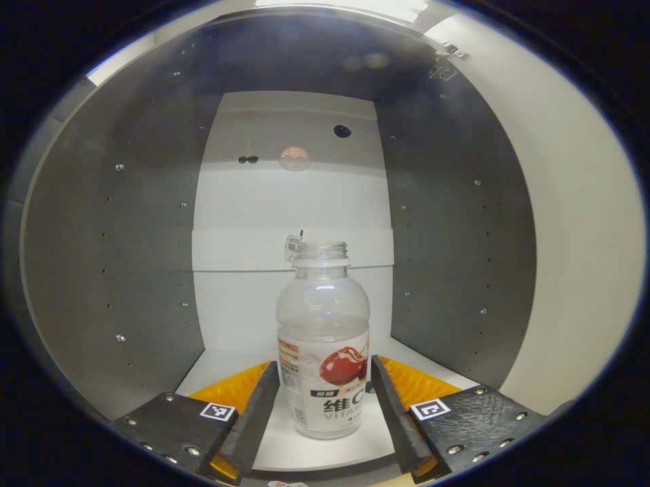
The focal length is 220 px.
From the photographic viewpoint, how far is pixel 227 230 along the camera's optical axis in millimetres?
338

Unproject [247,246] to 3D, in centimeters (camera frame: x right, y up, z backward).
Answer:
(-12.9, -0.6, -34.4)

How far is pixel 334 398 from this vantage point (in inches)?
4.42

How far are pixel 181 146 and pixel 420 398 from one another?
0.397 meters

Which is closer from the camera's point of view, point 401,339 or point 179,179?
point 179,179

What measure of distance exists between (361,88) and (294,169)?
0.989ft

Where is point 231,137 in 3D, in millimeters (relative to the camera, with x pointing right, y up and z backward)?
(-184, 242, -356)

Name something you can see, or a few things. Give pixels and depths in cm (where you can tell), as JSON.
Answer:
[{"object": "cabinet", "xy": [111, 270]}, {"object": "bottle", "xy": [324, 344], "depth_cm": 11.0}]

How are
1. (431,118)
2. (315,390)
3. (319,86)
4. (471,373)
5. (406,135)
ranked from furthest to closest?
(319,86)
(406,135)
(431,118)
(471,373)
(315,390)

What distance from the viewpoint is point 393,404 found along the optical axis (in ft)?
0.251

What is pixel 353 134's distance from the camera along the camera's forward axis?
0.420 meters

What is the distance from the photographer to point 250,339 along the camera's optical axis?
0.329 metres

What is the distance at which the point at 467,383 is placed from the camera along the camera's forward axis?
17.6cm

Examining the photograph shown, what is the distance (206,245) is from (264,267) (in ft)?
0.358

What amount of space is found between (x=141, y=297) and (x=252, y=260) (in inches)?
7.98

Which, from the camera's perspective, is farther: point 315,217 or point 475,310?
point 315,217

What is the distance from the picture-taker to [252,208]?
354 millimetres

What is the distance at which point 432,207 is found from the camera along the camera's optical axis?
0.942ft
